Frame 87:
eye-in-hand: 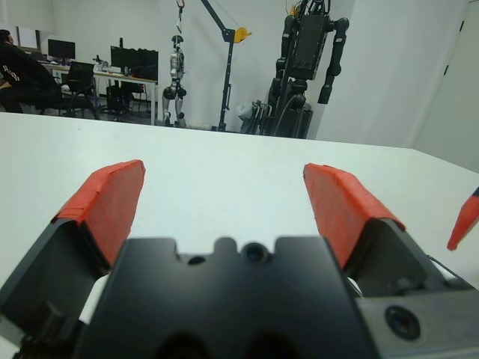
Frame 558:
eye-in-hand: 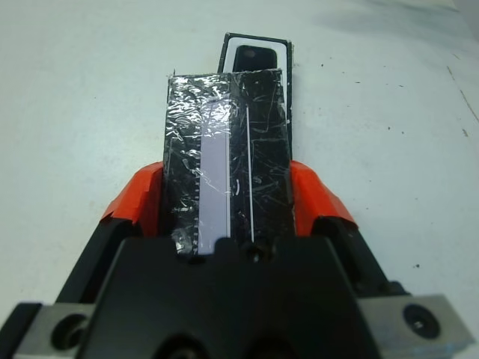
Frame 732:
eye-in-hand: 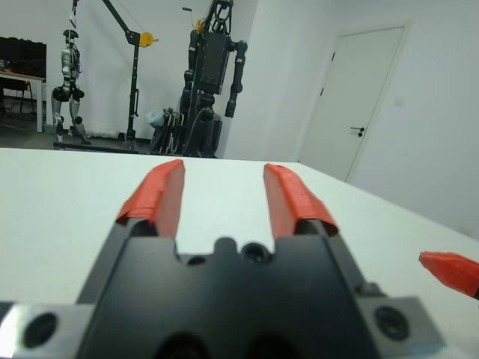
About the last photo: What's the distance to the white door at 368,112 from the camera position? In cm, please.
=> approx. 241.9 centimetres
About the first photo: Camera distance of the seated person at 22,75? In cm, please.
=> approx. 173.9 centimetres
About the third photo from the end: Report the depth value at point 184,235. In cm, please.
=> approx. 22.3 centimetres
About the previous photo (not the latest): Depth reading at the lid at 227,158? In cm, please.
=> approx. 10.9 centimetres
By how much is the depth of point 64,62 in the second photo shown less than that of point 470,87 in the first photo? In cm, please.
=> 166.7 centimetres
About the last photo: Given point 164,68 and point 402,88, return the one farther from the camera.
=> point 164,68
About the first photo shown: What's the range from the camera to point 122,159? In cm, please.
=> approx. 38.5 centimetres
